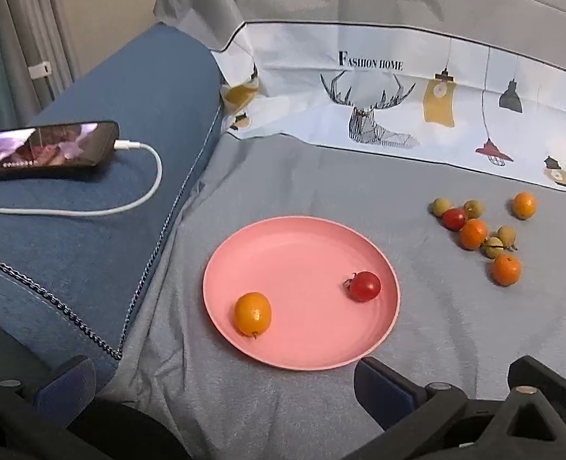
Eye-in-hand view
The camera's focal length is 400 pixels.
I want to know how far the spot at (198, 178) is from the camera. Answer in cm. Just the number.
=> 55.0
I want to know how far the spot at (87, 120) is from the camera. Answer in cm. Just the number.
=> 37.5
I want to know how far the spot at (146, 330) is from the camera. Answer in cm. Just the number.
=> 34.3
I want to know how far the spot at (292, 85) is from the camera. Answer in cm. Just the number.
=> 72.5
